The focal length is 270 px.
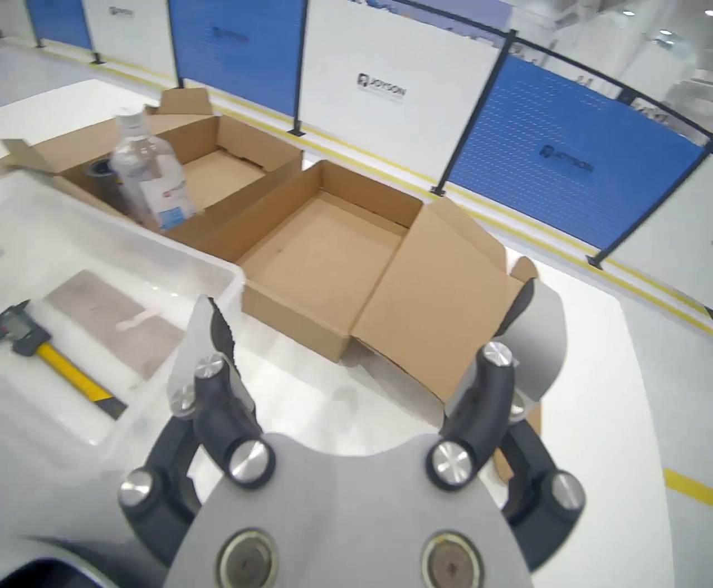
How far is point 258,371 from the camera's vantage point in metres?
0.300

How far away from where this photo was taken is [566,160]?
1.871 meters

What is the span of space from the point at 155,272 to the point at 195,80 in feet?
11.479

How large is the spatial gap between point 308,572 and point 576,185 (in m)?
2.671

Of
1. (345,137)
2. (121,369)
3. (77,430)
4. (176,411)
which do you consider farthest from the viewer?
(345,137)

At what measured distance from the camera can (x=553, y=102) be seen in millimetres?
1696

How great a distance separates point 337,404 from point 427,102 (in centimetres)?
236.9

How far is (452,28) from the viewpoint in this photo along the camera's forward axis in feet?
5.621

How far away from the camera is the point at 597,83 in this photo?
1.571m

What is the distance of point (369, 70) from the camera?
2.023 metres

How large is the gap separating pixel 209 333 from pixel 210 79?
359.1 cm

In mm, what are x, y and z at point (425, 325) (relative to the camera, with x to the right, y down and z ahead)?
(85, 51, 321)

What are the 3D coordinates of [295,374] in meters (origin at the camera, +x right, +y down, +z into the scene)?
(-0.069, 0.106, 0.307)

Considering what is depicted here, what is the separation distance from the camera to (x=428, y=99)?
6.563ft

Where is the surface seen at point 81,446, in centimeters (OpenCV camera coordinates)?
(-25.3, 15.0, 22.1)

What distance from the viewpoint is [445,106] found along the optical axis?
6.488 feet

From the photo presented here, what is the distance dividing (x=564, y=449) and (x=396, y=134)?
245.7cm

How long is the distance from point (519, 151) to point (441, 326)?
2.257 metres

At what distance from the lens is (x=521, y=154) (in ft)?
6.493

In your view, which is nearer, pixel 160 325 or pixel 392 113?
pixel 160 325

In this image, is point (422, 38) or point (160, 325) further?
point (422, 38)

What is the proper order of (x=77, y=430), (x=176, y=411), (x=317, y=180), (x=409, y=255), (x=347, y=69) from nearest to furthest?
(x=176, y=411), (x=77, y=430), (x=409, y=255), (x=317, y=180), (x=347, y=69)

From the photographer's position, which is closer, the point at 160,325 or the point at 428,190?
the point at 160,325
